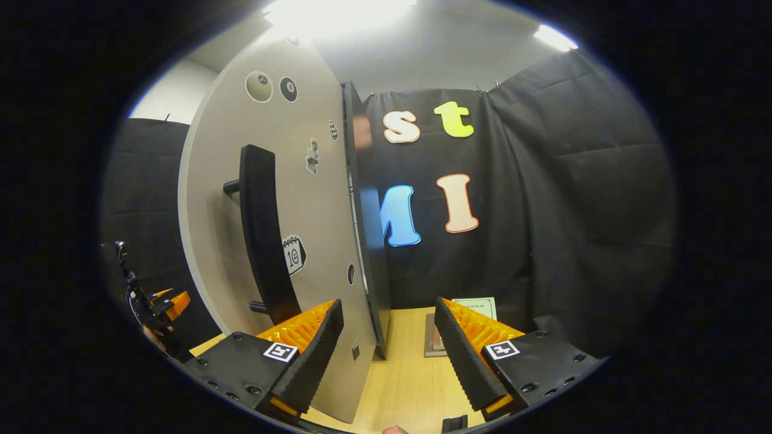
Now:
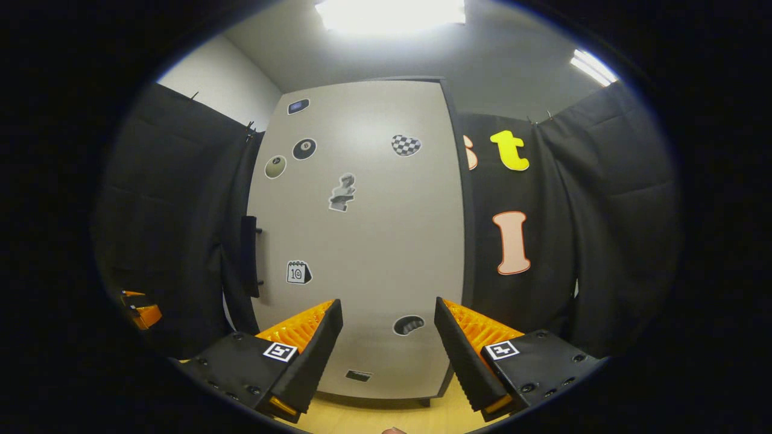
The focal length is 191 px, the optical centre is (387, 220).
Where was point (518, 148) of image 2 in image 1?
[463, 116]
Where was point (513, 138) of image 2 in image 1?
[458, 108]
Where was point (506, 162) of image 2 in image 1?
[449, 130]
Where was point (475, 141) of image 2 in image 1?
[419, 115]
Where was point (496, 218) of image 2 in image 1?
[439, 181]
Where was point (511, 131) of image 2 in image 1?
[455, 102]
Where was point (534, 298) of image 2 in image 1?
[489, 257]
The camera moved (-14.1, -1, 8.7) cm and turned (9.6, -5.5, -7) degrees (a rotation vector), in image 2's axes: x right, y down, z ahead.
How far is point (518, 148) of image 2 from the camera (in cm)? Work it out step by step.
Match in image 1: (463, 116)
Lens distortion: too large to triangulate
Estimated depth ≈ 76.2 cm
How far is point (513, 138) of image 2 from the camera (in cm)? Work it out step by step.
Match in image 1: (458, 108)
Lens distortion: too large to triangulate
Estimated depth ≈ 78.1 cm
